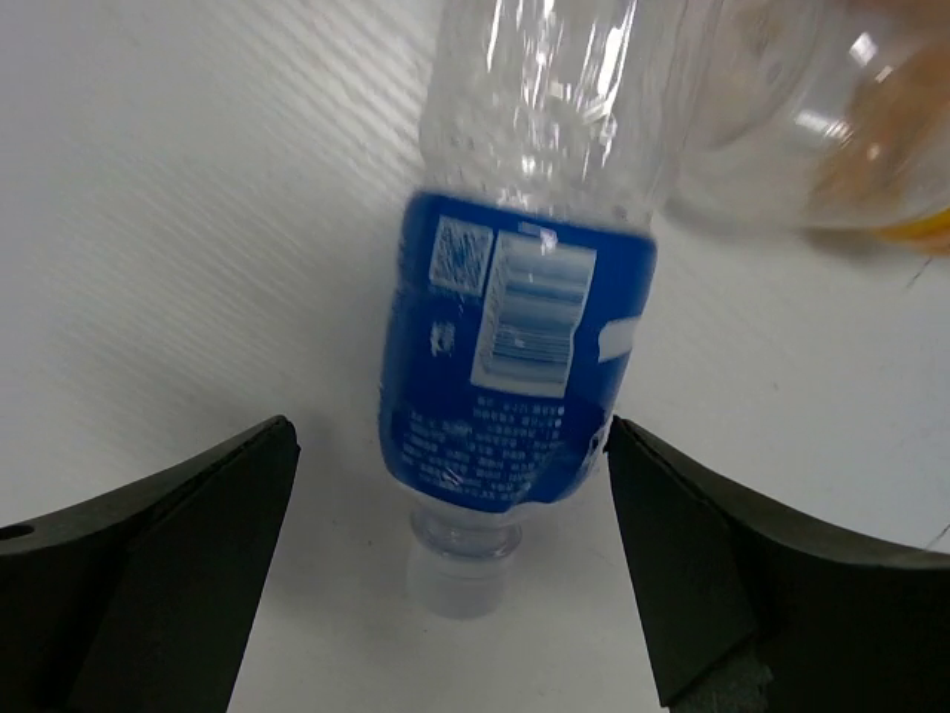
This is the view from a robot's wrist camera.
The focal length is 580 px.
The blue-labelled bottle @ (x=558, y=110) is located ten centimetres from the end effector's fingertips.
